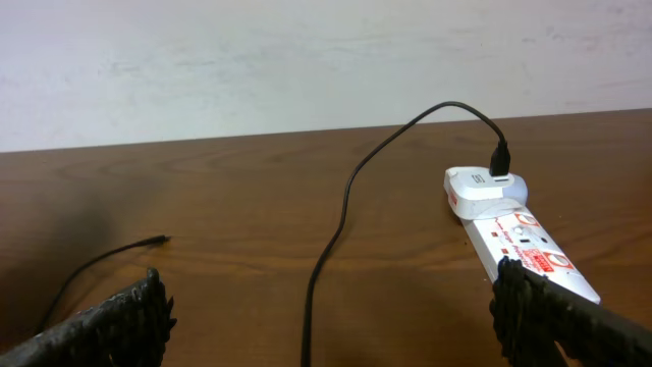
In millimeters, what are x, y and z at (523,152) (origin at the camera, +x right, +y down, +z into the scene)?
(293, -43, 481)

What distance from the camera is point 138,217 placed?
43.5 cm

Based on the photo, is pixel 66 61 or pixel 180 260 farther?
pixel 66 61

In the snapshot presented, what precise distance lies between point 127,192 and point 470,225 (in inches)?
18.62

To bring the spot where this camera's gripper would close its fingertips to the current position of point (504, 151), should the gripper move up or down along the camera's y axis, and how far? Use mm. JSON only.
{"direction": "up", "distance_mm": 64}

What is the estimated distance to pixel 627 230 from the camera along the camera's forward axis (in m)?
0.33

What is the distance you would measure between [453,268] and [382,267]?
0.07 metres

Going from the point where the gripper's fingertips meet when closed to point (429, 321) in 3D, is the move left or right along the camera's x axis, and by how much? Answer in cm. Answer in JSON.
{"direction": "right", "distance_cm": 8.6}

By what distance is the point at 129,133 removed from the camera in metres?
0.64

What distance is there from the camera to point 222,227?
0.40 m

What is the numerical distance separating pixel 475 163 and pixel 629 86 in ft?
1.13

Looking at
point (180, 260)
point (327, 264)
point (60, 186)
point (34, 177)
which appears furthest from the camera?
point (34, 177)

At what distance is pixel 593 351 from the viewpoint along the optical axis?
0.06 metres

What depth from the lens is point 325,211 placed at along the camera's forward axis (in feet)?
1.33

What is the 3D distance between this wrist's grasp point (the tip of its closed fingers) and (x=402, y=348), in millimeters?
189

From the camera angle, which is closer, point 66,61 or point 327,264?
point 327,264

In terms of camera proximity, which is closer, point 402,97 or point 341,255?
point 341,255

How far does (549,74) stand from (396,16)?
27.9 cm

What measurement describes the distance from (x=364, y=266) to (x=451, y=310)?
0.09 m

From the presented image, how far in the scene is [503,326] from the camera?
0.308ft

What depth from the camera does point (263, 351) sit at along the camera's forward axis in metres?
0.26

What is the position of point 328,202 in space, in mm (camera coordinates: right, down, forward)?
(7, 26, 421)

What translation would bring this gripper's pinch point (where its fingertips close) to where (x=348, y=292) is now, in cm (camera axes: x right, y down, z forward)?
(2.4, 6.5, 20.4)

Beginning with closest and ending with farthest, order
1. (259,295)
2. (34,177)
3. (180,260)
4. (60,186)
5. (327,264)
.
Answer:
(259,295), (327,264), (180,260), (60,186), (34,177)

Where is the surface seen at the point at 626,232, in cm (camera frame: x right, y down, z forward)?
(30.4, 5.1, 32.8)

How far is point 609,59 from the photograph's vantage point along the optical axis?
0.54 meters

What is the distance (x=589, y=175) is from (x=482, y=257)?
0.23 m
